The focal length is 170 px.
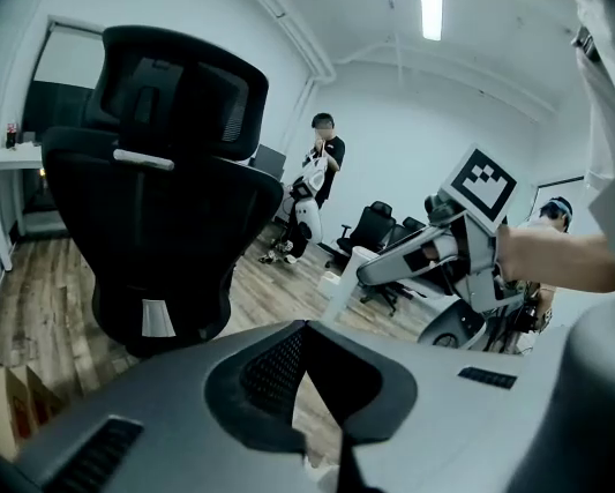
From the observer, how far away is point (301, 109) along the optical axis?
2.513 meters

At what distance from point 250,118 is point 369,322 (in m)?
1.950

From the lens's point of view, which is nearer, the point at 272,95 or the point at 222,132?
the point at 222,132

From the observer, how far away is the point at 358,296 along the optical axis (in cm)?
210.7

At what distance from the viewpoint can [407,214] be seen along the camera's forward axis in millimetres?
2330

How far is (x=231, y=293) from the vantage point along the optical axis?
1327mm

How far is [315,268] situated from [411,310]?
1.562 m

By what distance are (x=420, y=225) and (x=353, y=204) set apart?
1049 millimetres

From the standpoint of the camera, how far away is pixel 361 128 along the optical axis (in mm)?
2384

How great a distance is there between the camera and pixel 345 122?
2.472 metres

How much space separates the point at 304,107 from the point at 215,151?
319.5 centimetres

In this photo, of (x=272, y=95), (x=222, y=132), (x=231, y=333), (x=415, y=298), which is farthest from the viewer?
(x=415, y=298)

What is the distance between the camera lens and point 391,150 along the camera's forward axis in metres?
2.266

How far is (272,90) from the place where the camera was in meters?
1.939

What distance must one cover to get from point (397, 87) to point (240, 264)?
3.482 metres

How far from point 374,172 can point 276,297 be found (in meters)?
2.247

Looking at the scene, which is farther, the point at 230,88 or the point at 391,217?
the point at 391,217

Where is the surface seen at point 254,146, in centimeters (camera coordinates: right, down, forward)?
(-10.5, -19.8, 30.5)

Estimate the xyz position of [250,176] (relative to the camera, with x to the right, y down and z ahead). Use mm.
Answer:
(-104, -129, 297)

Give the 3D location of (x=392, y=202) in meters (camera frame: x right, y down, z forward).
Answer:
(1.275, -0.644, 2.401)

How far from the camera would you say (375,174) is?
244.0cm

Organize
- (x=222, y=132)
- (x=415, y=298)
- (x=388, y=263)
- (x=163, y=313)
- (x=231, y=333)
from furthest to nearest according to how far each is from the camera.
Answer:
(x=415, y=298) > (x=231, y=333) > (x=163, y=313) > (x=222, y=132) > (x=388, y=263)

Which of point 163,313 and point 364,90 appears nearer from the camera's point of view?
point 163,313
